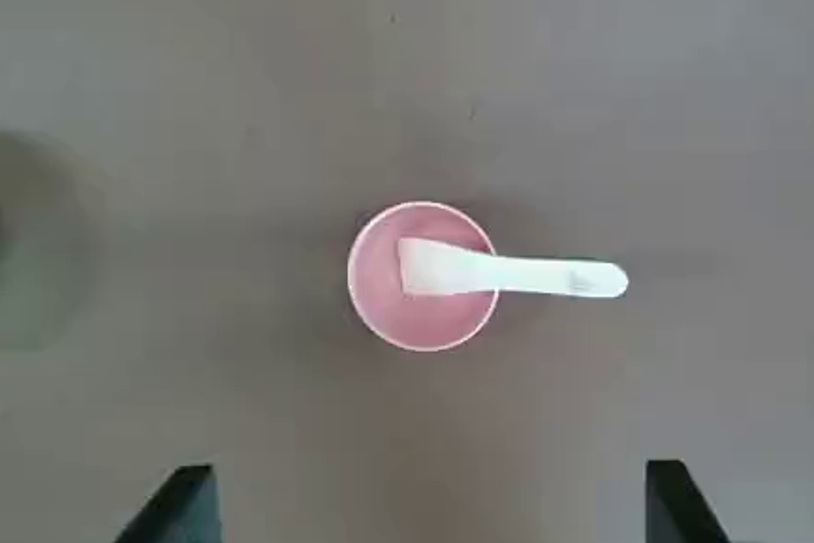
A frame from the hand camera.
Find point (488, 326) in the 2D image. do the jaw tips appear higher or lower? Lower
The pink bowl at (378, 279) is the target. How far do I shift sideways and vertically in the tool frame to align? Left by 7.5 cm / down by 5.0 cm
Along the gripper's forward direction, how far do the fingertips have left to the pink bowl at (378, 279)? Approximately 44.0 cm
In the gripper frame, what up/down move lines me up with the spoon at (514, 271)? Down by 3.4 cm
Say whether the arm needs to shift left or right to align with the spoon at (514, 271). Right
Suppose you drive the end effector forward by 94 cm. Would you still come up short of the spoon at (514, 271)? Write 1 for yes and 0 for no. 0
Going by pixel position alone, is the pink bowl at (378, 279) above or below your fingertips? Above
